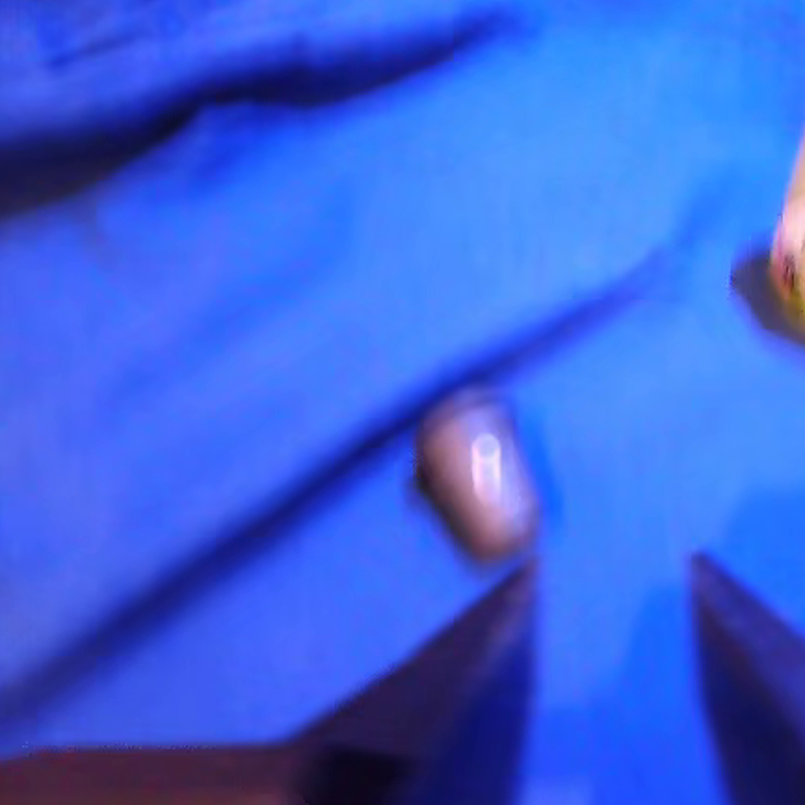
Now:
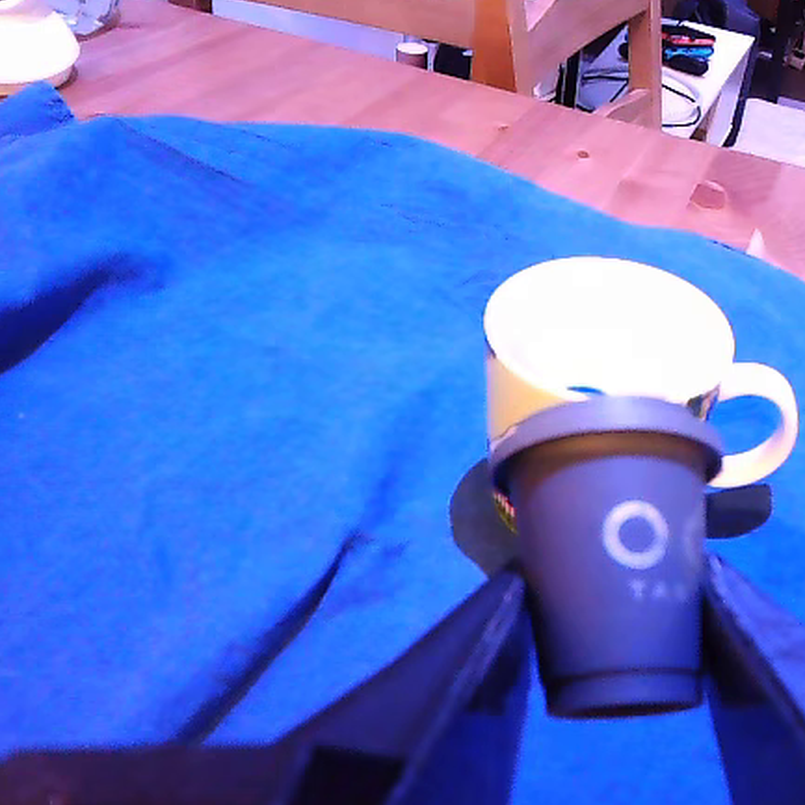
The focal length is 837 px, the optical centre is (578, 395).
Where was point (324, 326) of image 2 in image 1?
[659, 94]
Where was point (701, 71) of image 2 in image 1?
out of view
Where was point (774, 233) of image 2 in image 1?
out of view
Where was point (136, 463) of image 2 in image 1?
[507, 160]
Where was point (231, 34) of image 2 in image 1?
out of view
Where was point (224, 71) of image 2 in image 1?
out of view
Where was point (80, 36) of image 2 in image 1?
out of view
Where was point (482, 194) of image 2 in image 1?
out of view
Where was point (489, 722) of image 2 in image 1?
on the gripper
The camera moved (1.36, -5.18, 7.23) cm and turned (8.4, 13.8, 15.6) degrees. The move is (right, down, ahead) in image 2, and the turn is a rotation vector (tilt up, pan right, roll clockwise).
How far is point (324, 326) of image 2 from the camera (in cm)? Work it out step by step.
Same point in image 1: (659, 94)
Lens distortion: small
Without the rotation = (659, 94) rotated by (-8.4, -13.8, -15.6) degrees = (393, 239)
Shift in y = 239 − 326 = -87 px
Pixels from centre = 239 − 395 = -156 px
Depth = (focal length × move down − pixels from centre × move ahead) / shift = (837 × (-5.18) − (-156) × 7.23) / (-87) = (-4335.66 − (-1127.88)) / (-87) = -3207.78 / (-87) = 36.9 cm
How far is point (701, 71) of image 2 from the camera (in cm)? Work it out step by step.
Same point in image 1: out of view, so can't triangulate
Estimated depth ≈ 174.0 cm
